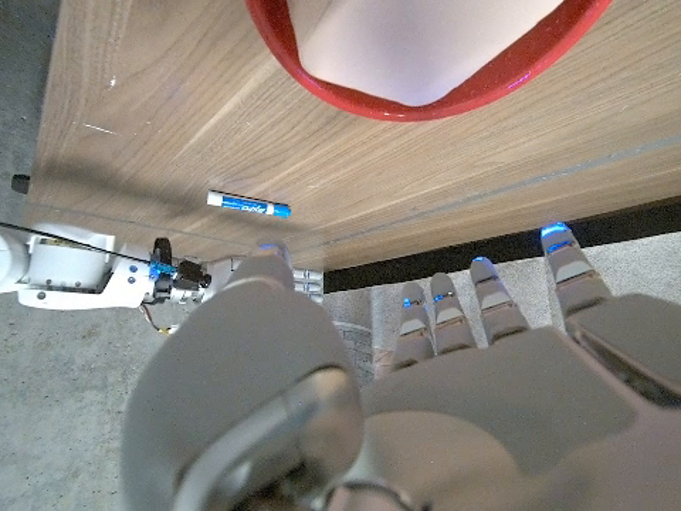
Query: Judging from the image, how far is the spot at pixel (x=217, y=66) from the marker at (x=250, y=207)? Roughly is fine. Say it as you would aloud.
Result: two hundred fifty-two millimetres
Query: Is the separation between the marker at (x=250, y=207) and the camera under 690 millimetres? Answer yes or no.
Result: yes
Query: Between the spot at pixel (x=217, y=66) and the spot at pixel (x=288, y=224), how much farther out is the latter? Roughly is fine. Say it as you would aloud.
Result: three hundred seventy millimetres
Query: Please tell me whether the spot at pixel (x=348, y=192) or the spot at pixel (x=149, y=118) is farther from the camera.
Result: the spot at pixel (x=348, y=192)
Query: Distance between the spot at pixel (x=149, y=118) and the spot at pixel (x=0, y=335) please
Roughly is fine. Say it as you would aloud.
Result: six hundred twenty-two millimetres
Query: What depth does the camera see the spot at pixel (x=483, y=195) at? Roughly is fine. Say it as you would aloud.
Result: four hundred seventy-one millimetres
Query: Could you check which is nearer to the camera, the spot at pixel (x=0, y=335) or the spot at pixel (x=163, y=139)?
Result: the spot at pixel (x=163, y=139)
